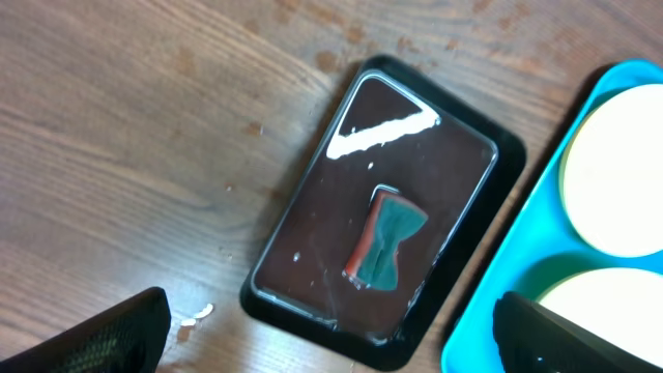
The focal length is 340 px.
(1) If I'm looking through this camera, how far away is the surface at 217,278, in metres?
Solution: Approximately 0.341 m.
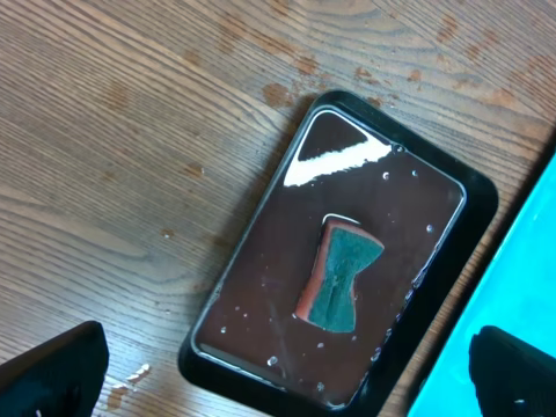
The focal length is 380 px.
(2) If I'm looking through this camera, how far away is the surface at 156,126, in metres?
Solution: Approximately 0.320 m.
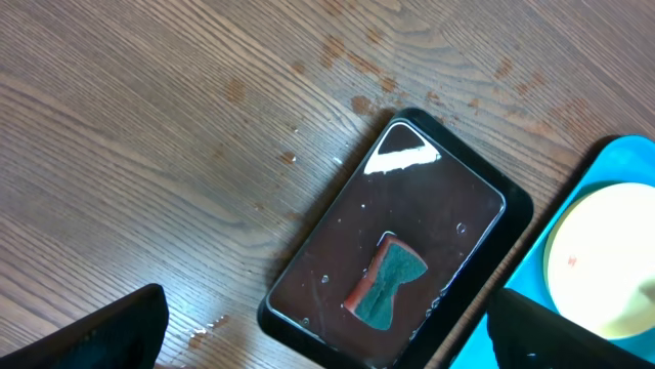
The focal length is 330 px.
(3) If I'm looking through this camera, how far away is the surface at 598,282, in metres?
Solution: Approximately 0.405 m.
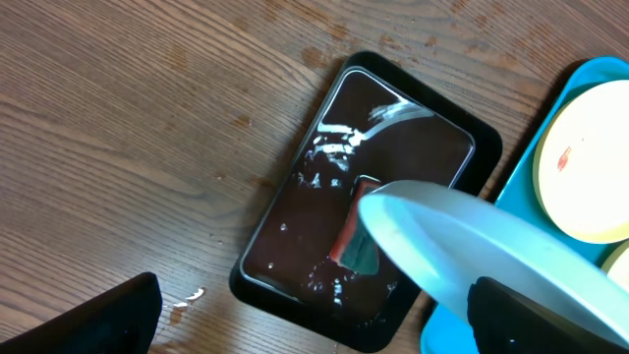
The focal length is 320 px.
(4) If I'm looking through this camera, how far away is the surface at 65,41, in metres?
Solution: Approximately 0.293 m.
